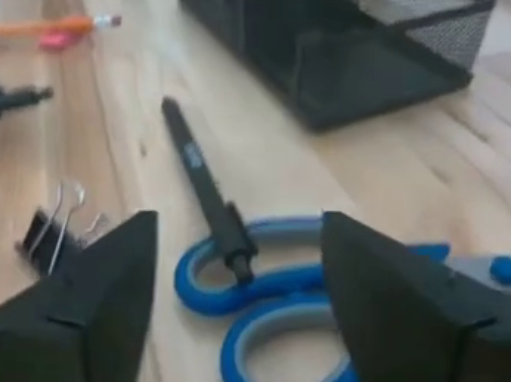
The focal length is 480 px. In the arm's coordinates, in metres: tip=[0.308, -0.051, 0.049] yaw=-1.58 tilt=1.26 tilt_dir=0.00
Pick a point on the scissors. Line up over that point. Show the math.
Scissors: at (282, 306)
Spot straight below the gripper: (238, 360)
Offset right in the picture ≈ 0.016 m
Offset up in the picture ≈ 0.016 m
Picture right, in the arm's axes = (cos(yaw), sin(yaw)) = (cos(-1.58), sin(-1.58)) = (-0.009, -1.000)
Picture up, in the arm's axes = (-sin(yaw), cos(yaw)) = (1.000, -0.009)
Move = offset right · picture right + offset up · picture up = 0.016 · (-0.009, -1.000) + 0.016 · (1.000, -0.009) = (0.016, -0.016) m
New position = tip + move = (0.308, -0.051) + (0.016, -0.016) = (0.324, -0.067) m
Distance to move = √(0.016² + (-0.016)²) = 0.023 m
Lined up before moving (within 0.02 m)? 0.023 ≥ 0.02, so no
